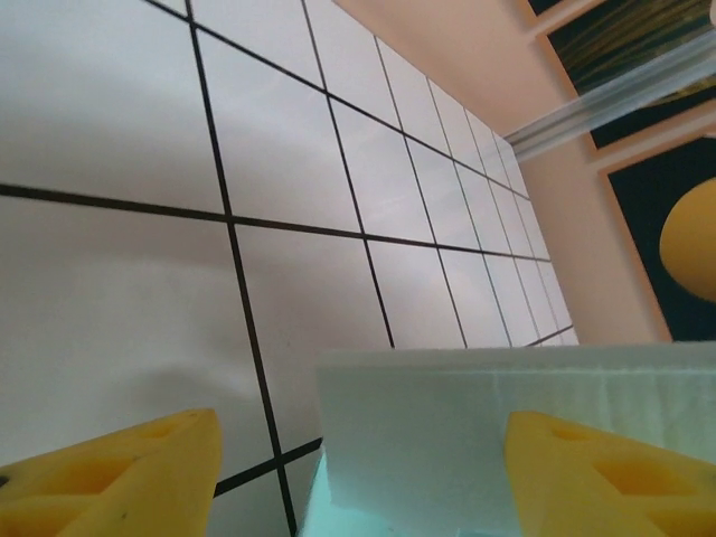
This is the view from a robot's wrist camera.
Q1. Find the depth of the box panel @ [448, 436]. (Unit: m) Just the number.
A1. 0.103

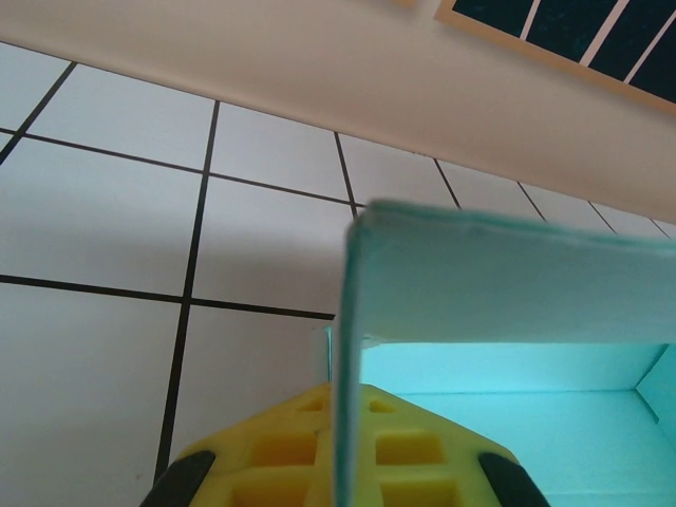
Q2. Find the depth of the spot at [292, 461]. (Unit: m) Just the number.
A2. 0.072

